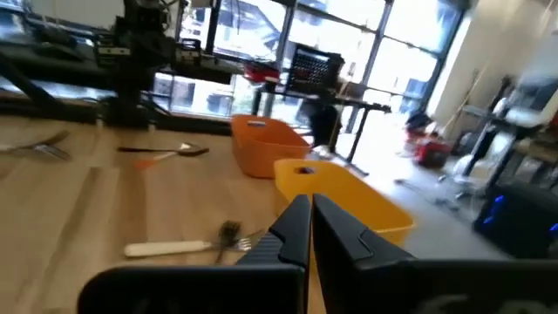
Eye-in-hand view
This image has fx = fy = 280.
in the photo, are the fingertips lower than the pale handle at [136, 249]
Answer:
no
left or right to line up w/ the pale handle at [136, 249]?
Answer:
left
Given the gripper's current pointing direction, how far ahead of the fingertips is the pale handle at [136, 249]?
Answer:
0.160 meters
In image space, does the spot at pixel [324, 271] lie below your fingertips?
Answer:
yes
